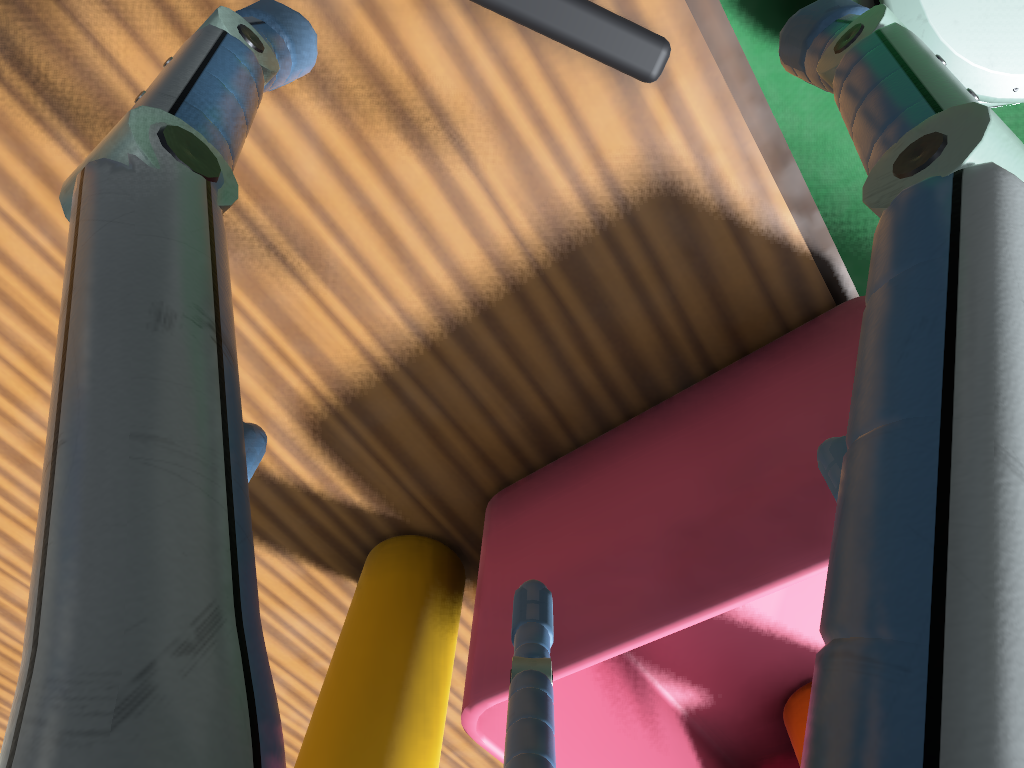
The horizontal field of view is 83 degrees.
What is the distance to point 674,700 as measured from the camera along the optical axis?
51.9 cm

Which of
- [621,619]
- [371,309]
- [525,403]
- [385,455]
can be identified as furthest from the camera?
[385,455]

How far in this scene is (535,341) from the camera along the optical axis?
0.36 meters

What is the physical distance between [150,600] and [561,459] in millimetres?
362

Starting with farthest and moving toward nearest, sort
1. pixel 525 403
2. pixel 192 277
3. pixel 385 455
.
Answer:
pixel 385 455 → pixel 525 403 → pixel 192 277

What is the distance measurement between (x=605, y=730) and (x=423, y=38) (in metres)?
0.44

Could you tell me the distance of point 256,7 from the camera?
116mm

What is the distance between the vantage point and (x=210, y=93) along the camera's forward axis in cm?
8.0

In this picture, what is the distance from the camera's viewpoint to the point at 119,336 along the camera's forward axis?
0.164ft

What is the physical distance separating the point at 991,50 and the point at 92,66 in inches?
35.63

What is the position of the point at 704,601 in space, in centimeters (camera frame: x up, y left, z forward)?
(-9.1, -8.1, 24.4)

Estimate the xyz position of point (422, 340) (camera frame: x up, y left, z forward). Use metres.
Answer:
(0.027, 0.056, 0.363)

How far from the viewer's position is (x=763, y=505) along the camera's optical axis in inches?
10.32

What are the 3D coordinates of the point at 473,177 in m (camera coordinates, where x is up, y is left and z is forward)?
(0.112, 0.021, 0.313)

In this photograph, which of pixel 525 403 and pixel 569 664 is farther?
pixel 525 403

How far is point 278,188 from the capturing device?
0.32 m

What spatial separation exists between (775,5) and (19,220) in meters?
1.01

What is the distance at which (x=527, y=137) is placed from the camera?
0.30 m

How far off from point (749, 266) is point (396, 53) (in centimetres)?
22.0

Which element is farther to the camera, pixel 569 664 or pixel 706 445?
pixel 706 445

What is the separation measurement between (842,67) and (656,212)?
23.0cm

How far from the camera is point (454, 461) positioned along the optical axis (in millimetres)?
408

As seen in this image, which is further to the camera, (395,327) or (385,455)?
(385,455)
